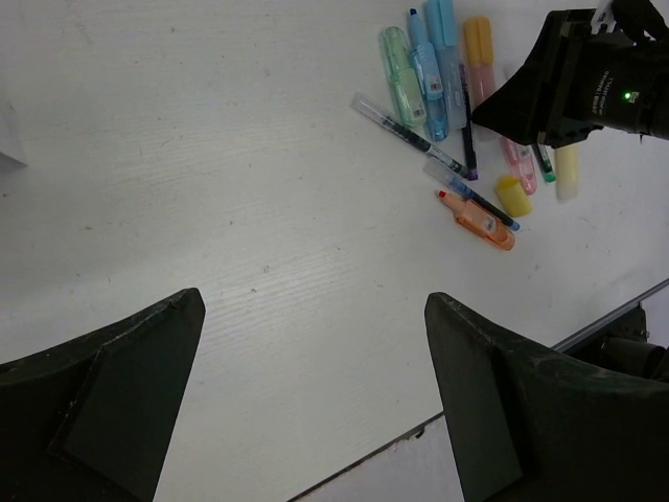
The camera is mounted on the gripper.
Q: For the next grasp on the yellow cap at column 516, row 204, shift left or shift right?
A: Right, that's it.
Q: Please tell me the depth of the orange marker at column 477, row 220 as seen from the camera. I need it in cm.
A: That's 40.9 centimetres.
Q: Along the approach axis only, how far from the fingertips to the yellow cap at column 516, row 204? I need it in cm.
A: 23.4 centimetres ahead.
Q: is the orange marker at column 477, row 220 left of the jaws
Reply YES or NO.
A: NO
